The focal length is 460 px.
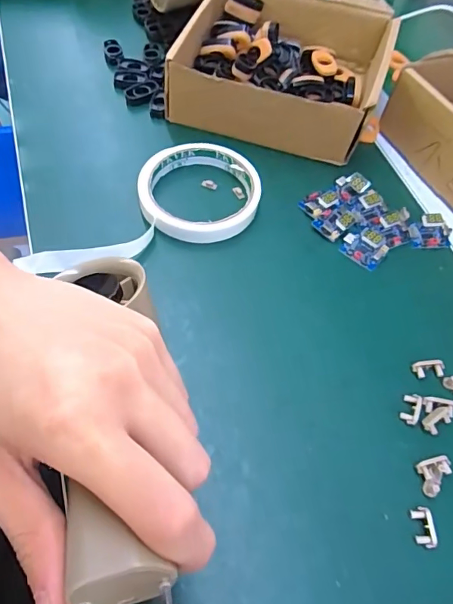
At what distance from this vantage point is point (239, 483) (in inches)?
10.07

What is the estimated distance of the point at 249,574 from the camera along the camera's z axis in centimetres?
23.4

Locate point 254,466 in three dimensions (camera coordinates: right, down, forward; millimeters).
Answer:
(15, 94, 262)

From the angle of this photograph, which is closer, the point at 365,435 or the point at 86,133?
the point at 365,435

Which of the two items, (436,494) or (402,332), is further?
(402,332)

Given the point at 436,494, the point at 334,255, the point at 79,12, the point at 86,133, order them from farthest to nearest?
1. the point at 79,12
2. the point at 86,133
3. the point at 334,255
4. the point at 436,494

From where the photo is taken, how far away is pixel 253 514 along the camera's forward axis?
0.816 feet

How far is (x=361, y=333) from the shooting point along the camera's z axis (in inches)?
12.27

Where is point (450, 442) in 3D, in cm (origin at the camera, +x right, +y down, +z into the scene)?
(12.9, 8.2, 27.7)

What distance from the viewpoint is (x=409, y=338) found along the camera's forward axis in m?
0.310

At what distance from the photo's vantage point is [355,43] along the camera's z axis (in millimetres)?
442

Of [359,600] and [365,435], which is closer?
[359,600]

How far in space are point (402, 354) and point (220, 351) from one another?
0.116 m

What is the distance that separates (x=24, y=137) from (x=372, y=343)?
0.325 metres

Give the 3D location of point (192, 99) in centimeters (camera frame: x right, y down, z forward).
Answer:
(-2.9, -16.6, 38.0)

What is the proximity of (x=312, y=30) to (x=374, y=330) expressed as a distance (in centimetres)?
30.1

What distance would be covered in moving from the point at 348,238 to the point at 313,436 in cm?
15.2

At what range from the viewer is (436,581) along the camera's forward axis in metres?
0.239

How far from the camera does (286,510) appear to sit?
0.251m

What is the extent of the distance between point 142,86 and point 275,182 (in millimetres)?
157

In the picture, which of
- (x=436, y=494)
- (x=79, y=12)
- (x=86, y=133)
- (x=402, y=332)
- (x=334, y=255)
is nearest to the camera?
(x=436, y=494)

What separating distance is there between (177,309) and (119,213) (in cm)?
10.5

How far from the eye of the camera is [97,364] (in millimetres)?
146
